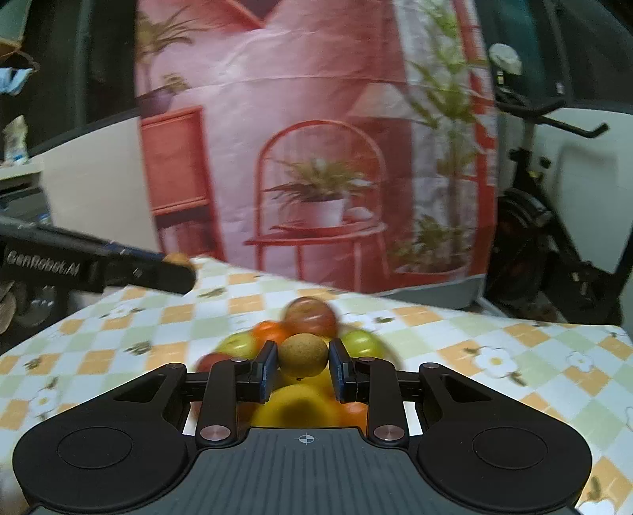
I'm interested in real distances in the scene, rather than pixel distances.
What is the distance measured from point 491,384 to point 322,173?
0.765 m

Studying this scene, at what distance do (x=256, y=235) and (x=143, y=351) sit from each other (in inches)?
24.02

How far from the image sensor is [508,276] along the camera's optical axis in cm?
105.3

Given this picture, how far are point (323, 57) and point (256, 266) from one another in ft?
2.304

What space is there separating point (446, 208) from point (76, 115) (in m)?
1.691

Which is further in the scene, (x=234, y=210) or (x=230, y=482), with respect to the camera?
(x=234, y=210)

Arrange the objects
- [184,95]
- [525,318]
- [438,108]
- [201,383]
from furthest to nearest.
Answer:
[525,318] > [438,108] > [184,95] > [201,383]

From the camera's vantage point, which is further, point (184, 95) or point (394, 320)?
point (184, 95)

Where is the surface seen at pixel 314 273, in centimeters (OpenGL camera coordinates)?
(3.9, 1.3, -98.0)

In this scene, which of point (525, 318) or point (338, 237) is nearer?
point (338, 237)

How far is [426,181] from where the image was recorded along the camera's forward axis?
92.0 centimetres

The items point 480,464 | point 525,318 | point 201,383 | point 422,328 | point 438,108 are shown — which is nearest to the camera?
point 480,464

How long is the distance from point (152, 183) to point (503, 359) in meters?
0.929

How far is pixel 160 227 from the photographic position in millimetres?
832

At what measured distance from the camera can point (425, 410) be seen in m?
0.073

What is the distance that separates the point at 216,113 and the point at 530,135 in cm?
113.3

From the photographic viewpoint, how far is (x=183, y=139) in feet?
2.456

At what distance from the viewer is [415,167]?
89.7cm

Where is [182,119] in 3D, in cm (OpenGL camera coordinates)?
(-35.2, 46.2, -72.4)

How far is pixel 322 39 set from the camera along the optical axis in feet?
2.257

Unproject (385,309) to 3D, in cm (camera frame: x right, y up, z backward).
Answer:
(11.5, -4.5, -40.3)

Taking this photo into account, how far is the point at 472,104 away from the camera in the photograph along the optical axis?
82.0cm

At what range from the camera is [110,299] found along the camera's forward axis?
495mm
